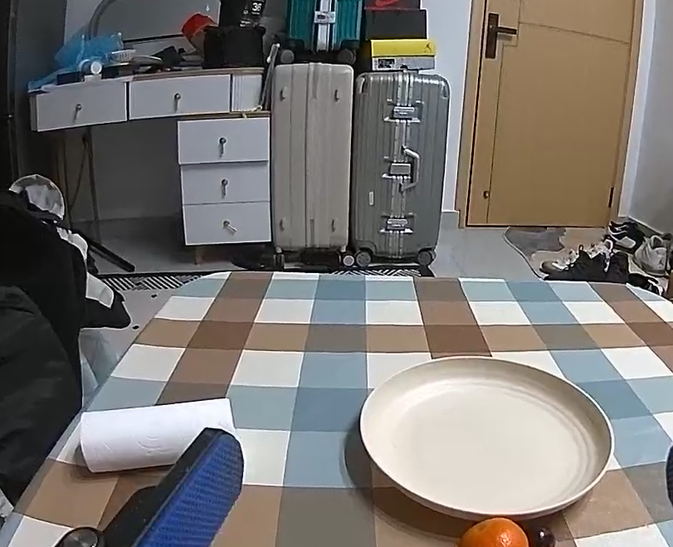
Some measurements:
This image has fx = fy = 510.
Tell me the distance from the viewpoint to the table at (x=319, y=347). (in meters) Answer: 0.542 meters
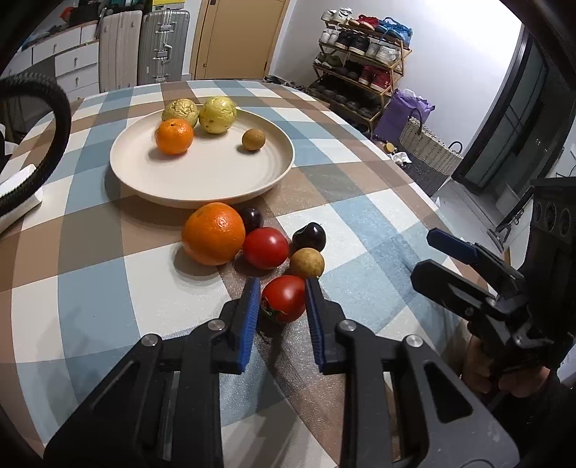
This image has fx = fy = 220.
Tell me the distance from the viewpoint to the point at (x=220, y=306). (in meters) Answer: 0.132 meters
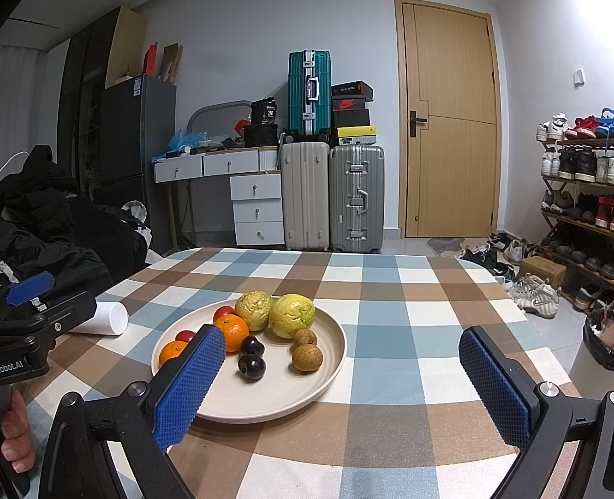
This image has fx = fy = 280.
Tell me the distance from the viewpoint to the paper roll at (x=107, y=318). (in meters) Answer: 0.292 meters
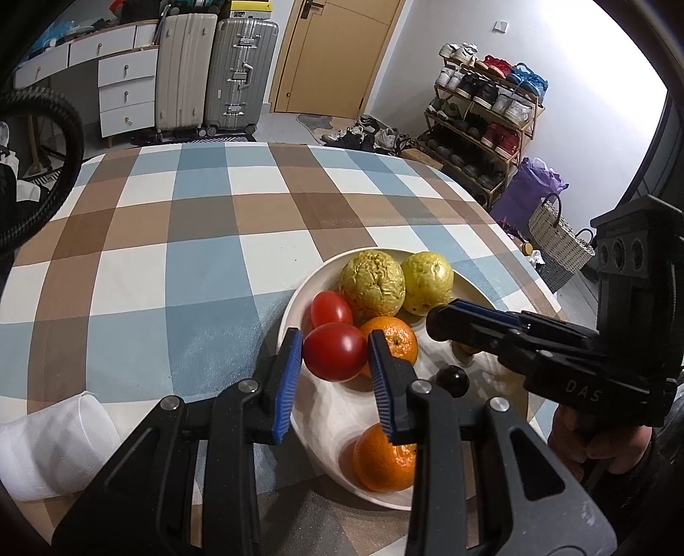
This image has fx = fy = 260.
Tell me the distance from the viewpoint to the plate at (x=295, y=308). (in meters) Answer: 0.156 meters
